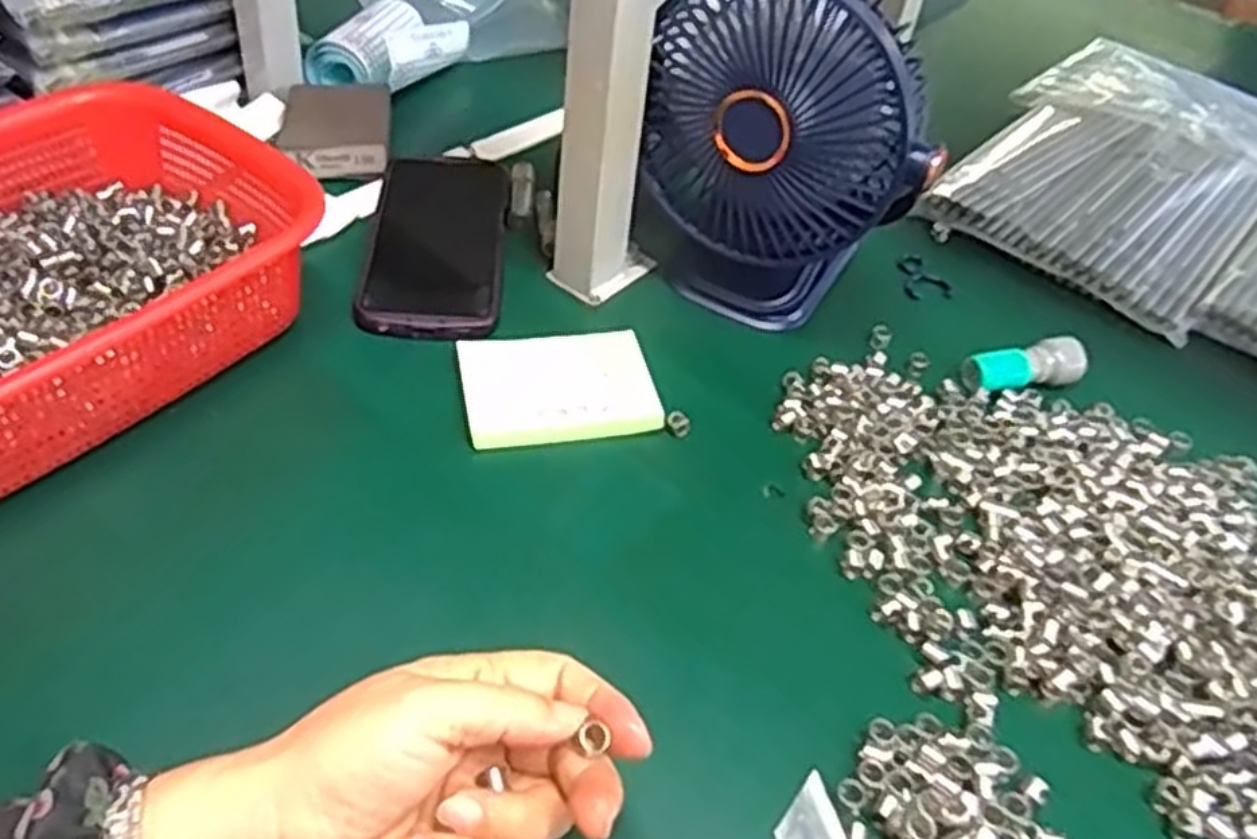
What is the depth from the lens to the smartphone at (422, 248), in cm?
58.4
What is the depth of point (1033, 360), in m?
0.511
